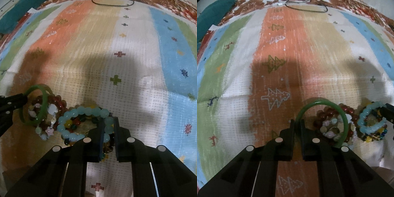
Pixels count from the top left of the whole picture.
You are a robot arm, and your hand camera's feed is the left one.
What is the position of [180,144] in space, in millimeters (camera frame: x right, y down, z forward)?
(131, 77, 107)

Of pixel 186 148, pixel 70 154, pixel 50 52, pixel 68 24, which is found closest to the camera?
pixel 70 154

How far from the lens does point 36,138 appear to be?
0.447ft

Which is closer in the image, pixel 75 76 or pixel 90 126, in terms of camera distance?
pixel 90 126

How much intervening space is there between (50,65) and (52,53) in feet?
0.12

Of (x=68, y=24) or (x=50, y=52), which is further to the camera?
(x=68, y=24)

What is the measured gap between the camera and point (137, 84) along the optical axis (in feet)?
0.46

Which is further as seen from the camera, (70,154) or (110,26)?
(110,26)

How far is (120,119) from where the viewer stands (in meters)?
0.13

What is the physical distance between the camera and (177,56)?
15.5 centimetres

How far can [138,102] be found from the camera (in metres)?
0.13

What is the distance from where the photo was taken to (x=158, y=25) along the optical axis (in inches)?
7.51

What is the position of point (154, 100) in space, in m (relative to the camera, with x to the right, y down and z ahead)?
(0.082, 0.003, 0.129)

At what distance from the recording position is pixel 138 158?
53mm

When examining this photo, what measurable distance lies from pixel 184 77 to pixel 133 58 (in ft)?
0.37

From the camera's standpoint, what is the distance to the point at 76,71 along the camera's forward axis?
0.522 ft

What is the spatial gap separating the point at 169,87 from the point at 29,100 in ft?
0.82

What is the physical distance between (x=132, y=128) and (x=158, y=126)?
1.57 inches

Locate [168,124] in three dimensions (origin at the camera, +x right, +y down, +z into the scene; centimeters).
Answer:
(10.3, 4.0, 11.8)

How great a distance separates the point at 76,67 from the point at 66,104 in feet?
0.21

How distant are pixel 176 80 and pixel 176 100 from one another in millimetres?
43

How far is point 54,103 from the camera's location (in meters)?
0.15

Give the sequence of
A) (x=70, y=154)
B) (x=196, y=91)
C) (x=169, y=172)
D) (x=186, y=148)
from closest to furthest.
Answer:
(x=169, y=172)
(x=70, y=154)
(x=186, y=148)
(x=196, y=91)
